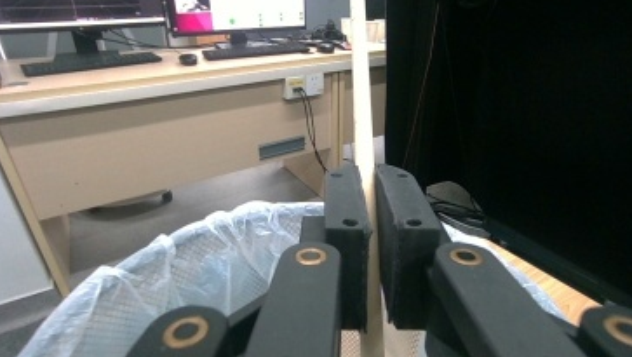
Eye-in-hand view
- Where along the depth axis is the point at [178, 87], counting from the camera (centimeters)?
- 129.1 cm
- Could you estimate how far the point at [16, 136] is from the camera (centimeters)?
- 112.7 cm
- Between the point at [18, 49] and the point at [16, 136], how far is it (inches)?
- 26.6 in
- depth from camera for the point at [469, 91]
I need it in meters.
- 1.484 m
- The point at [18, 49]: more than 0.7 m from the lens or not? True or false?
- true
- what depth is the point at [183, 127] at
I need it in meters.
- 1.363 m
